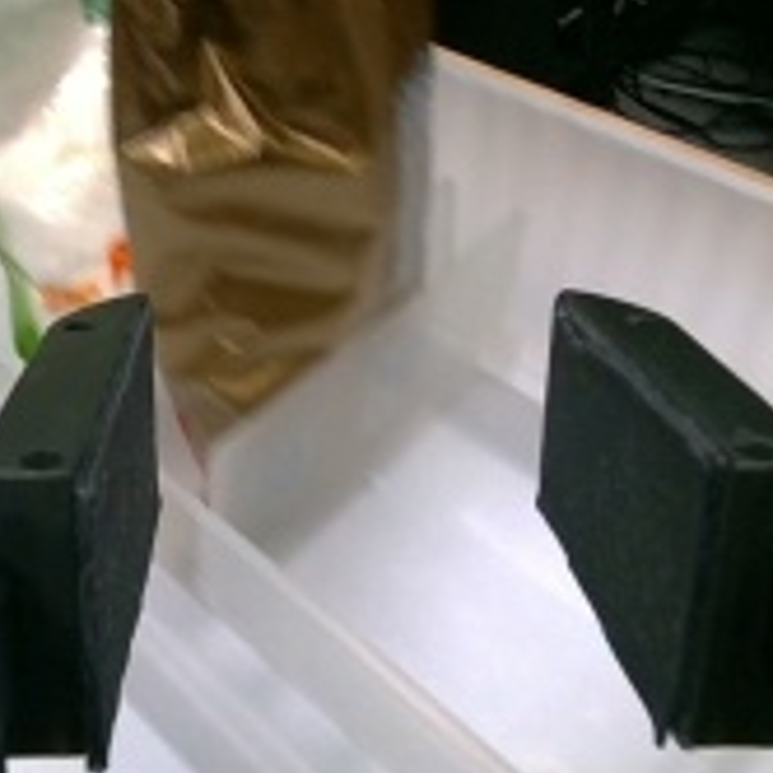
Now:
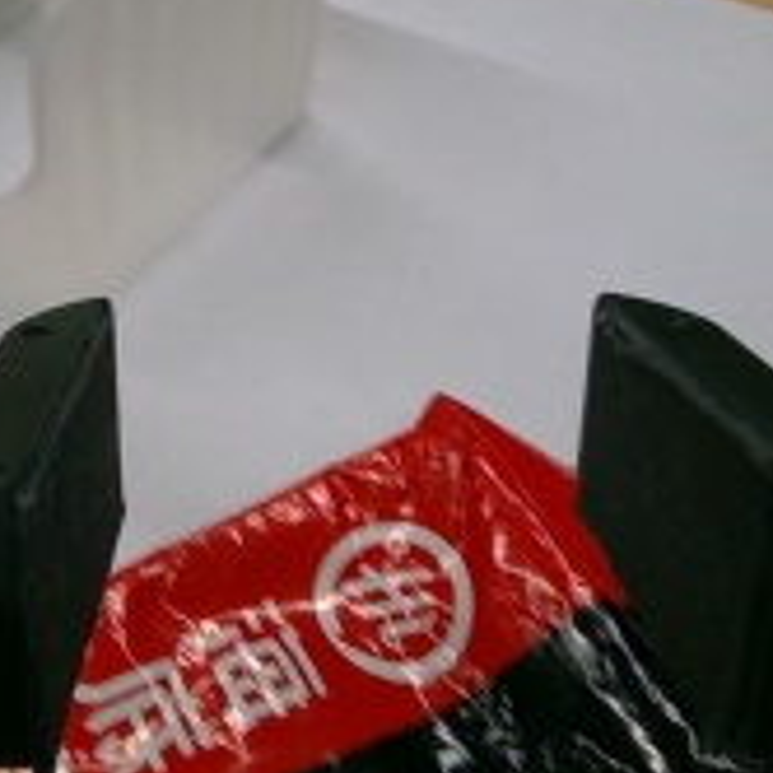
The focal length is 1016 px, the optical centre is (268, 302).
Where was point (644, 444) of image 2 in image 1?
on the gripper
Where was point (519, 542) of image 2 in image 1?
out of view
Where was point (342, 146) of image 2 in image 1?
out of view
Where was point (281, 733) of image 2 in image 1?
out of view
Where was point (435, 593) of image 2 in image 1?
out of view
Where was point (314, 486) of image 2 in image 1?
out of view
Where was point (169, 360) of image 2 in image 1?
out of view
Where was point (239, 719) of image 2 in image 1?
out of view
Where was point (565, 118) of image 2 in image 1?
out of view
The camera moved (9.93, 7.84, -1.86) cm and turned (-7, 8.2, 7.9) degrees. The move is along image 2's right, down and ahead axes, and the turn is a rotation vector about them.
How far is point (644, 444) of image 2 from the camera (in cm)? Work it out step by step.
Match in image 1: it moves with the camera, so can't triangulate
Depth by eye ≈ 8.6 cm
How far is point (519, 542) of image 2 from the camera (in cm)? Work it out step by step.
Match in image 1: out of view, so can't triangulate
Depth by eye ≈ 17.1 cm
